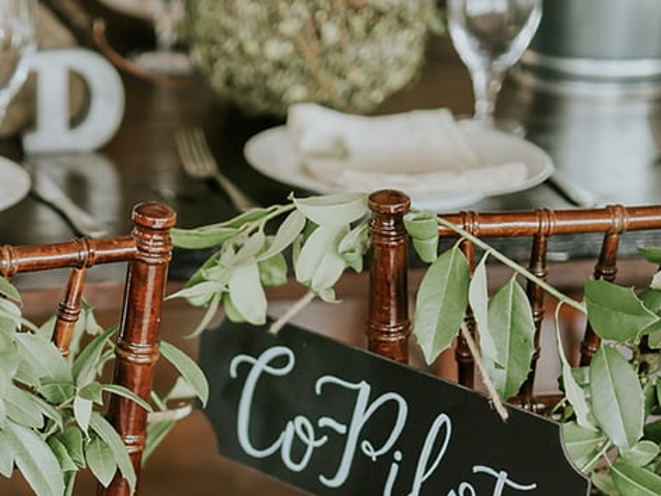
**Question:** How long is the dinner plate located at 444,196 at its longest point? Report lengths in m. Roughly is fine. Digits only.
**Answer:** 0.3

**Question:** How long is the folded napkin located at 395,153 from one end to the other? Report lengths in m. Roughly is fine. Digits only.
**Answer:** 0.2

